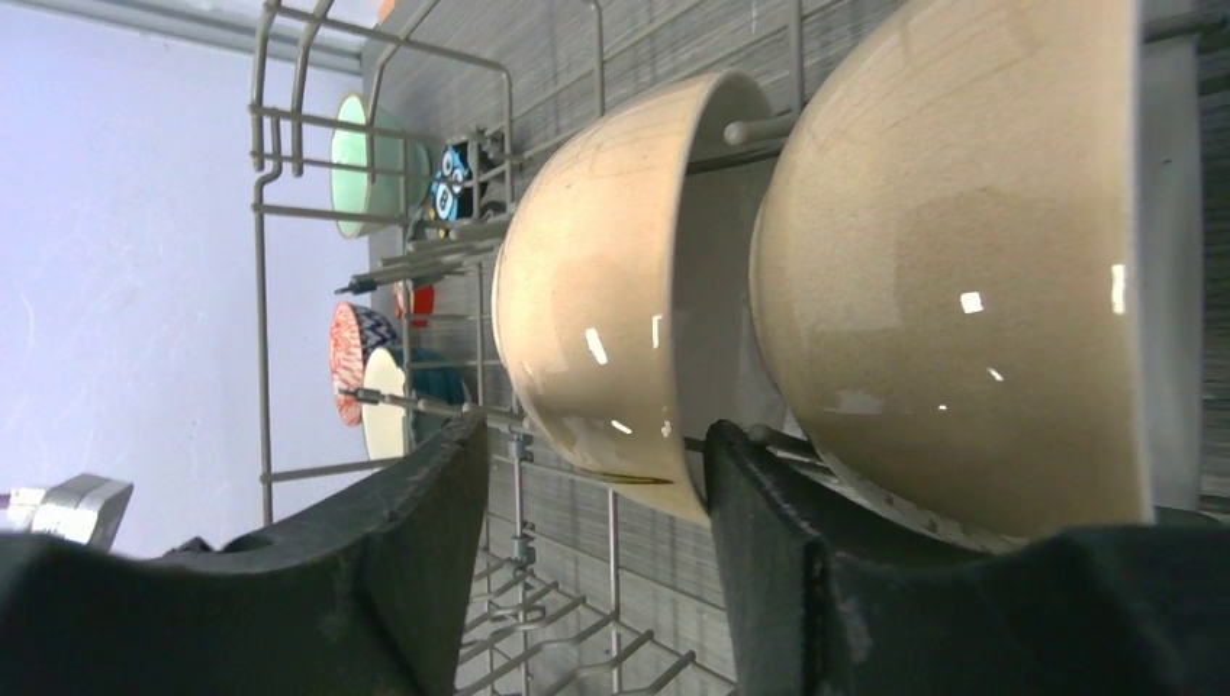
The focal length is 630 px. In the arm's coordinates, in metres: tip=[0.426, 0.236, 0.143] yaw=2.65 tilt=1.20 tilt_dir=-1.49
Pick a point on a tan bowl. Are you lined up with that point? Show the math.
Tan bowl: pixel (946, 268)
Going straight down, the gripper lands at: (594, 432)
Offset right in the picture ≈ 0.082 m
Offset up in the picture ≈ 0.028 m
Picture right, in the arm's axes = (cos(yaw), sin(yaw)) = (cos(2.65), sin(2.65)) = (-0.882, 0.472)
Picture up, in the arm's axes = (-sin(yaw), cos(yaw)) = (-0.472, -0.882)
Move = offset right × picture right + offset up × picture up = 0.082 × (-0.882, 0.472) + 0.028 × (-0.472, -0.882) = (-0.086, 0.014) m
Target = tip + move = (0.426, 0.236) + (-0.086, 0.014) = (0.340, 0.250) m
Distance to move = √((-0.086)² + 0.014²) = 0.087 m
Lined up (within 0.02 m)? 0.087 ≥ 0.02, so no
